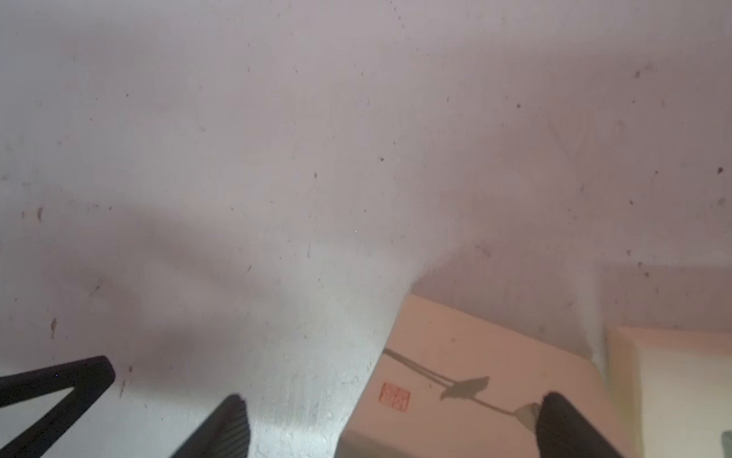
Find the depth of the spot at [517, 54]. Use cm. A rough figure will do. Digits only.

18

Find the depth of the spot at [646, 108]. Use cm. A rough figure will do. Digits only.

17

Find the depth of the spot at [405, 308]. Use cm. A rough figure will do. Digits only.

18

